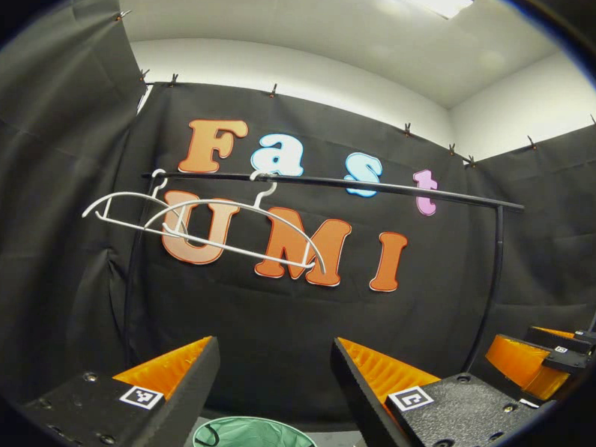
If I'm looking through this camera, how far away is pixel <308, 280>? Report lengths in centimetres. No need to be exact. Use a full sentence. Looking through the camera, pixel <308, 280> is about 95 centimetres away.
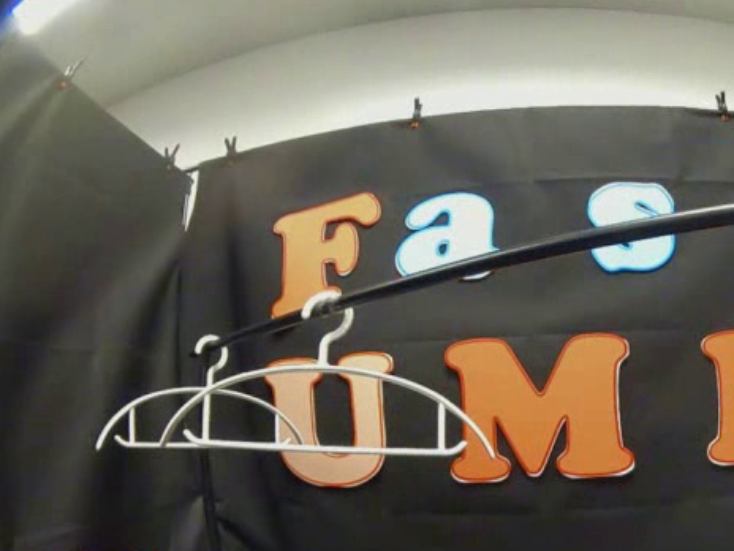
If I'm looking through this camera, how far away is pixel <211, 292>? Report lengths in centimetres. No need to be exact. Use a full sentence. Looking through the camera, pixel <211, 292> is about 138 centimetres away.
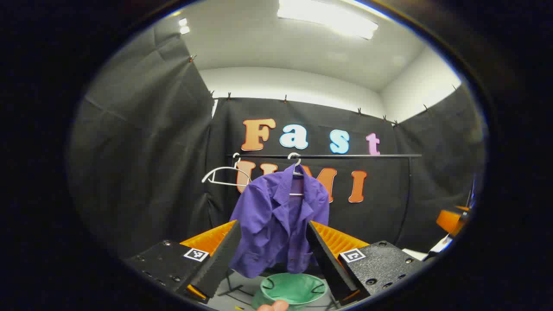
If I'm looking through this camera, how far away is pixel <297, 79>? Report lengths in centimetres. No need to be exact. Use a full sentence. Looking through the camera, pixel <297, 79> is about 197 centimetres away.
